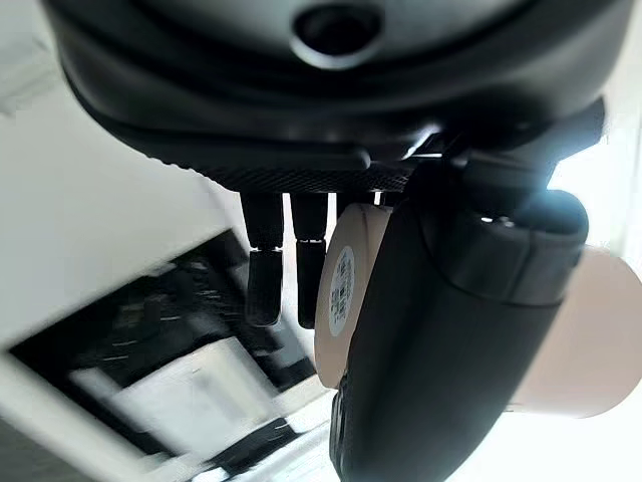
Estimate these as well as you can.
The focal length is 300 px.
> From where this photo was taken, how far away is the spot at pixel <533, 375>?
approximately 117 mm
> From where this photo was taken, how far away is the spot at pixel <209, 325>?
approximately 803 mm
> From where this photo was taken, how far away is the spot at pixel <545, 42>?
approximately 39 mm
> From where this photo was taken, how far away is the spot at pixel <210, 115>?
approximately 50 mm
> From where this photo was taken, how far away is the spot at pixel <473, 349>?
approximately 56 mm
